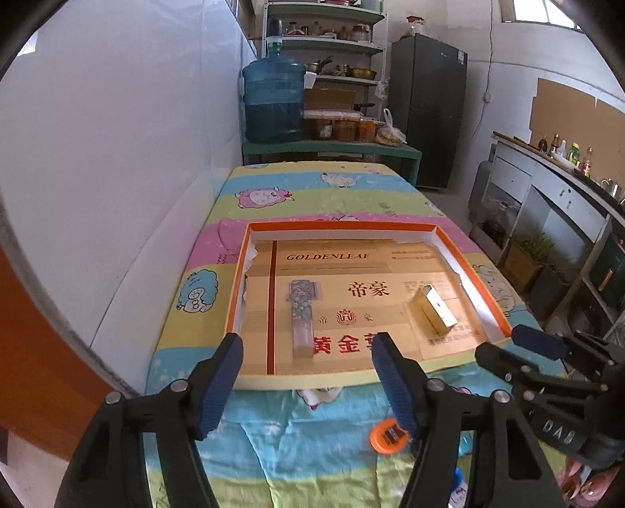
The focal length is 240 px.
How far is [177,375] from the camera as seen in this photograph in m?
0.18

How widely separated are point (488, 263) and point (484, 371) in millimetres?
230

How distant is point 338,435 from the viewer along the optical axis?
151mm

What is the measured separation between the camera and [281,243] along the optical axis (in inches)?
13.90

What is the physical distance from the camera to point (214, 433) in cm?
14.4

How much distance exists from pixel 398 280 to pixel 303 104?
951 mm

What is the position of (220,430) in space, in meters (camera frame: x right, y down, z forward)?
(-0.074, 0.140, 0.147)

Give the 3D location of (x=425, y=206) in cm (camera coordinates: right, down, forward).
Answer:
(25.7, -11.2, 50.9)

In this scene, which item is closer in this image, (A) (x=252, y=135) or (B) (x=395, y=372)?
(B) (x=395, y=372)

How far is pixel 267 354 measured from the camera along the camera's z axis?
0.687 ft

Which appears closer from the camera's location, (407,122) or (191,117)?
(191,117)

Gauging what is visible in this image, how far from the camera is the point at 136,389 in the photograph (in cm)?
15.7

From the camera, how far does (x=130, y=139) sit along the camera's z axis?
0.17m

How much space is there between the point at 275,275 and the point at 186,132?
283 millimetres

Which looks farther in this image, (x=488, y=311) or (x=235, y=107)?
(x=235, y=107)

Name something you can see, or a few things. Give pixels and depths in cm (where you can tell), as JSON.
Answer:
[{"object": "white wall", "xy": [113, 174], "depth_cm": 15.7}, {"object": "gold lighter-like box", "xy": [433, 310], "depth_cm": 23.8}, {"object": "orange-rimmed shallow box", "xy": [472, 277], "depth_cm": 27.4}, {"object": "dark fridge", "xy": [430, 102], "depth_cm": 158.5}, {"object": "counter", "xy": [557, 185]}, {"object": "blue water jug", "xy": [273, 101]}]

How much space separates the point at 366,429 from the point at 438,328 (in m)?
0.13

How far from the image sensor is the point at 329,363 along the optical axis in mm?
206
